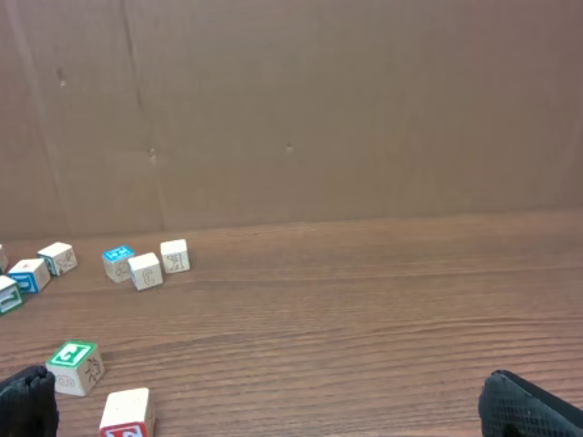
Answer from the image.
- If the red-faced cube located at 129,419 were pushed to the right in the image, would it end up nearer the photo's centre?
- yes
- A crop window starts centred on the image; to move it farther from the red-faced cube located at 129,419, should it slide right or left?
- right
- Were the green-faced cube located at 76,366 dragged directly toward the gripper, would it drift right or left in this view?
- right
